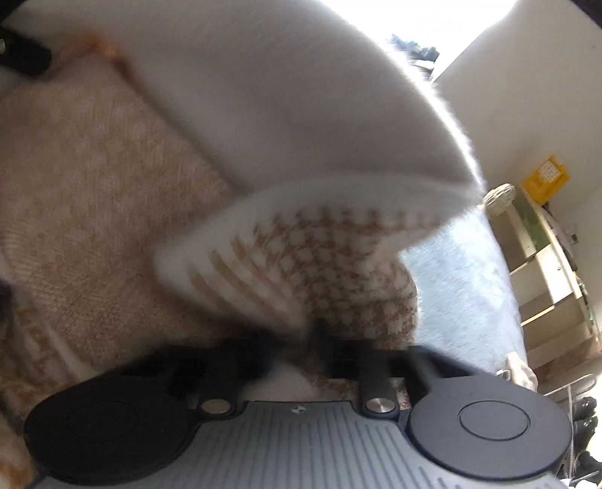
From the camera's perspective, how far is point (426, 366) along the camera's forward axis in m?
0.07

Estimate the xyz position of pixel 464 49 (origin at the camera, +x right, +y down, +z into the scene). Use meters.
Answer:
(0.801, -1.013, 0.899)

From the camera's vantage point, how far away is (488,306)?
0.39 m

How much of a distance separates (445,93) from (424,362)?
58.56 inches

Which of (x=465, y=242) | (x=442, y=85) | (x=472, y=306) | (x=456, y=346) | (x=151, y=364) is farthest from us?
(x=442, y=85)

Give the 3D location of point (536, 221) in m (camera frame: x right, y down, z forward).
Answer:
(1.134, -0.174, 0.975)

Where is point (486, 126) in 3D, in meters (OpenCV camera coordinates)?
(0.963, -0.677, 1.088)

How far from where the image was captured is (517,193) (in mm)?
1147

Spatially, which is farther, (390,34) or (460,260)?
(390,34)

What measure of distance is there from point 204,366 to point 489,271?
590 millimetres

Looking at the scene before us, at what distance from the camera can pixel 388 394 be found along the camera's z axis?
2.43 inches

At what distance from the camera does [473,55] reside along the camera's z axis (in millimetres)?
895

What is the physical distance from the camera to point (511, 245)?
1.10 metres

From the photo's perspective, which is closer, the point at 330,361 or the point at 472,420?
the point at 472,420

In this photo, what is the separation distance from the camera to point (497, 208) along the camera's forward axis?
2.550ft

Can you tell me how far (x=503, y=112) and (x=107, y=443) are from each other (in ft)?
5.41

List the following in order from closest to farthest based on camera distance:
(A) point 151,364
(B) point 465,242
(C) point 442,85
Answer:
1. (A) point 151,364
2. (B) point 465,242
3. (C) point 442,85

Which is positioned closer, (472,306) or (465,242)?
(472,306)

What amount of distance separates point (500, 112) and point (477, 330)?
1.34 m

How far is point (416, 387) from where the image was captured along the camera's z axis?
6.6 cm

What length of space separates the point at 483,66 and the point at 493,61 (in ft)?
0.24

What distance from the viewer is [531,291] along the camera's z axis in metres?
0.98
